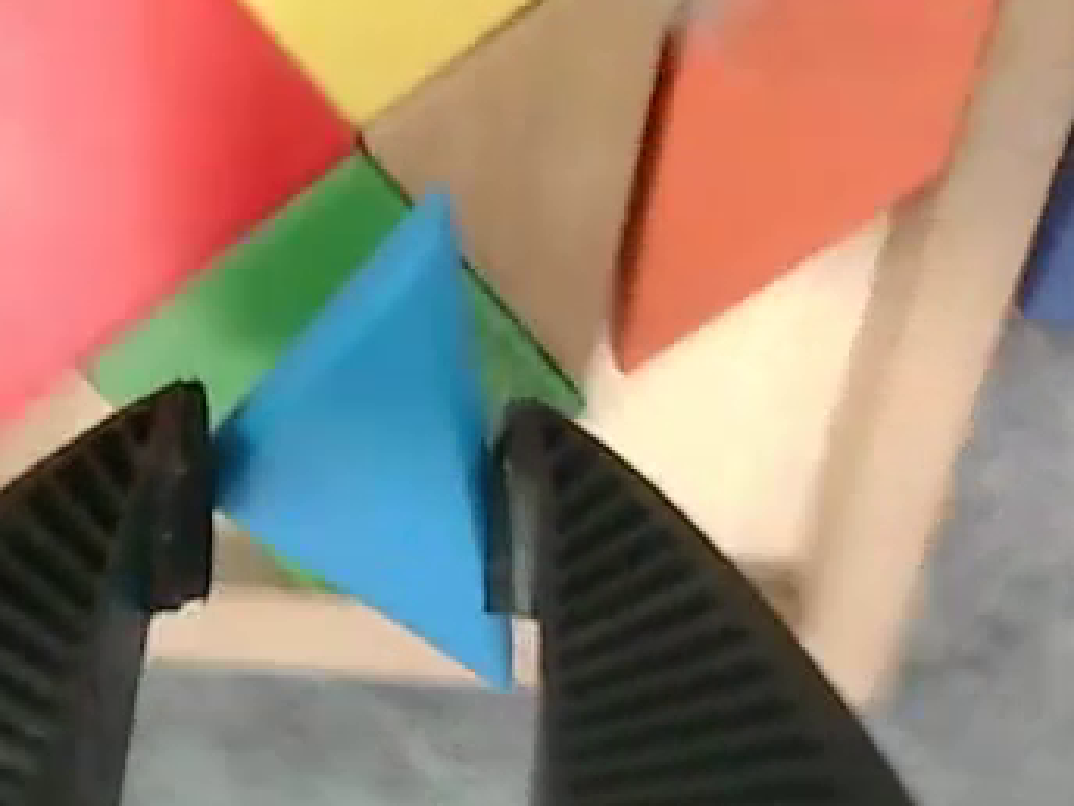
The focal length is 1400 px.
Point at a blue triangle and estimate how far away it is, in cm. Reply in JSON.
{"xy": [357, 470], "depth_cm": 12.1}
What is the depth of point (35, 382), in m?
0.138
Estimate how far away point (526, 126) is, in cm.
12.5
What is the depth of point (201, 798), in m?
0.173
